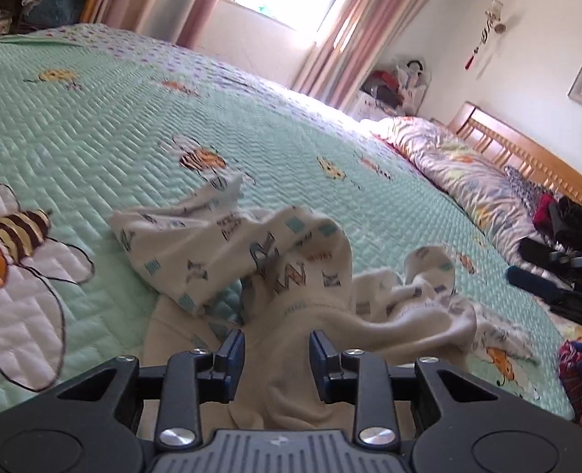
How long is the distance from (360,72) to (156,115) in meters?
2.289

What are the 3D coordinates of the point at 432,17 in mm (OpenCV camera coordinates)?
(1214, -1880, 2288)

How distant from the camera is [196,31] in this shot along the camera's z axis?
78.51 inches

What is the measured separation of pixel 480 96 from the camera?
1966 mm

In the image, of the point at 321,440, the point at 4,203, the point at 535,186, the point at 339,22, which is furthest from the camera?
the point at 339,22

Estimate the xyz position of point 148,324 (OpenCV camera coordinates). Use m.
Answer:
(-0.091, 0.056, 0.199)

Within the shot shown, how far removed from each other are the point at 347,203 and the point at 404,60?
2545mm

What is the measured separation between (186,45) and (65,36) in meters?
1.400

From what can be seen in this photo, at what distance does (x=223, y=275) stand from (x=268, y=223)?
45 millimetres

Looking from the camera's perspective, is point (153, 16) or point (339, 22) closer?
point (153, 16)

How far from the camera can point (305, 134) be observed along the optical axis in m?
0.875

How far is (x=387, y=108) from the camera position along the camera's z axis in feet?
7.840

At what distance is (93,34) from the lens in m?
0.948

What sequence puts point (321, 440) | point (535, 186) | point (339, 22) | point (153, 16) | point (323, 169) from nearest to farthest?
1. point (321, 440)
2. point (323, 169)
3. point (535, 186)
4. point (153, 16)
5. point (339, 22)

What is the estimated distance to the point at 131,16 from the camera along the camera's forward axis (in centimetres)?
171.9

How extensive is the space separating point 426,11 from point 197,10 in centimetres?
184.3

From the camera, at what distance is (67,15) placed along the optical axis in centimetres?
141.4

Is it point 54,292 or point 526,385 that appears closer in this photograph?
point 54,292

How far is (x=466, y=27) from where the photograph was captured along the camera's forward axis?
6.773ft

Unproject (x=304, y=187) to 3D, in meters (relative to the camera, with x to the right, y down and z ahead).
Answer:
(0.021, -0.078, 0.539)

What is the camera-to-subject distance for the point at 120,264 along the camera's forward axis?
0.228 metres

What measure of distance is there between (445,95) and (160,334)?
2.680 metres

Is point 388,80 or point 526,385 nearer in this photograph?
point 526,385
